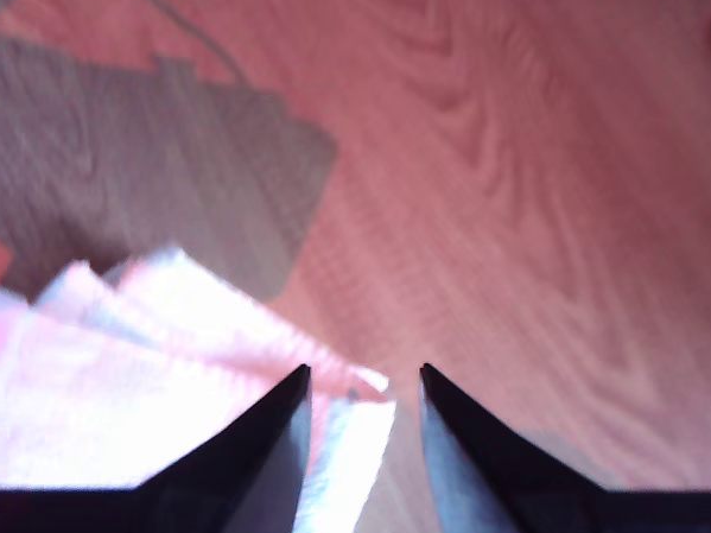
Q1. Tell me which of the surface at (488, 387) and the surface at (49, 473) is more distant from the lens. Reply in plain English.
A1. Depth comparison of the surface at (488, 387) and the surface at (49, 473): the farther is the surface at (488, 387).

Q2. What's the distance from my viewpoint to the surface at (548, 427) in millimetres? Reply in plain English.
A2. From where the picture was taken, the surface at (548, 427) is about 218 mm away.

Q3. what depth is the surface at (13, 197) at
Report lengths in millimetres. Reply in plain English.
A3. The camera is separated from the surface at (13, 197) by 222 mm.

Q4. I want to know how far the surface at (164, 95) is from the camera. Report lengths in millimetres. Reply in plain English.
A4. The surface at (164, 95) is at a depth of 241 mm.

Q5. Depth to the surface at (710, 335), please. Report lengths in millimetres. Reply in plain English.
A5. The distance from the camera to the surface at (710, 335) is 234 mm.

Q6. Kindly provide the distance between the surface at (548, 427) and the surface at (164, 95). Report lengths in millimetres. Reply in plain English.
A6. distance from the surface at (548, 427) to the surface at (164, 95) is roughly 218 mm

